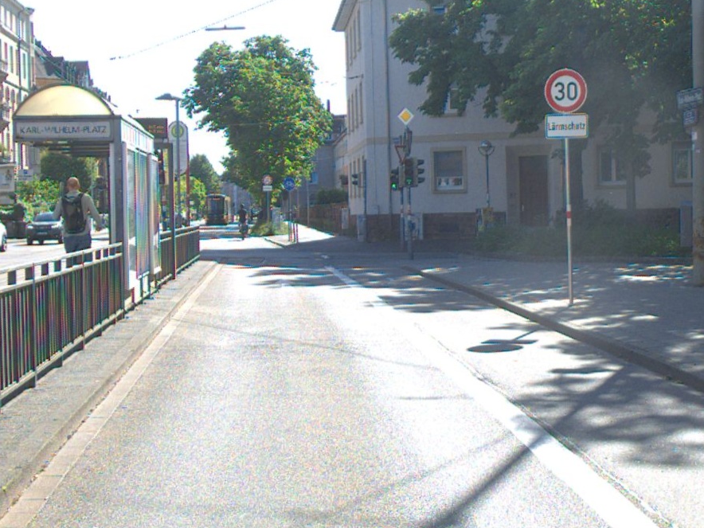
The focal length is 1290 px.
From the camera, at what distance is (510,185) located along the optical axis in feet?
170

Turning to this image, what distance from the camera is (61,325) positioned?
38.7 feet

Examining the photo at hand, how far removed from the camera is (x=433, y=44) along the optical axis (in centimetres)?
4525

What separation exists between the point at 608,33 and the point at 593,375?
20.9m

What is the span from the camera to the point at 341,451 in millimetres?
7950

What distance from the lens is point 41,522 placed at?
6314 millimetres

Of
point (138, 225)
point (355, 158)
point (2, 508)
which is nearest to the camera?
point (2, 508)

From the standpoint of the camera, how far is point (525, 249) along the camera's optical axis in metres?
31.0

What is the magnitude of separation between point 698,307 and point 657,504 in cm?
1008

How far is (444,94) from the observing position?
4648 cm

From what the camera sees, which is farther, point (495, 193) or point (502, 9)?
point (495, 193)

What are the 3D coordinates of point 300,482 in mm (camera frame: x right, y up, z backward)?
(-282, -1147, -7173)

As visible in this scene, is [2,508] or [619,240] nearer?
[2,508]

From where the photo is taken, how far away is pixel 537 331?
1540cm

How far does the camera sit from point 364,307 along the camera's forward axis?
1942cm

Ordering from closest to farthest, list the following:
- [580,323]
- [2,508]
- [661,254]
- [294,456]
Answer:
[2,508] < [294,456] < [580,323] < [661,254]

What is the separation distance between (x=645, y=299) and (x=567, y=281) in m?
4.25

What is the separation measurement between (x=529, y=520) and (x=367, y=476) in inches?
48.3

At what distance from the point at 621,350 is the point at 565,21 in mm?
20162

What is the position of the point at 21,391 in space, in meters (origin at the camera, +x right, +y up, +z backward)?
(-2.54, -0.93, -10.06)

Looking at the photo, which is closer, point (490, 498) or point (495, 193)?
point (490, 498)

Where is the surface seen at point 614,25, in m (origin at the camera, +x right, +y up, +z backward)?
(6.54, 5.67, -31.64)

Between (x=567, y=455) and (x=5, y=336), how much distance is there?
4.09 metres
